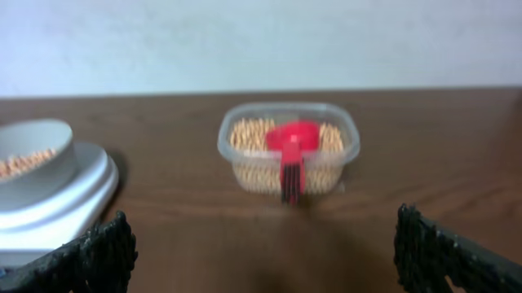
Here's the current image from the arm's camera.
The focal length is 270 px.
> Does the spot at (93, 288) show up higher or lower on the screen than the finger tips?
Lower.
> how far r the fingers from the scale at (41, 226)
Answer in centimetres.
28.1 cm.
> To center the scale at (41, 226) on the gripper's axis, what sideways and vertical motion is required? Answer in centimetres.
Left by 22.0 cm / down by 11.4 cm.
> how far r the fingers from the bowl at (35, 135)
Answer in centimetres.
35.2 cm.
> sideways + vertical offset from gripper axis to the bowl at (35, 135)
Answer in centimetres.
Left by 27.1 cm / down by 5.0 cm.
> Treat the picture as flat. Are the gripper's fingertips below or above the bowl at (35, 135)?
Below.
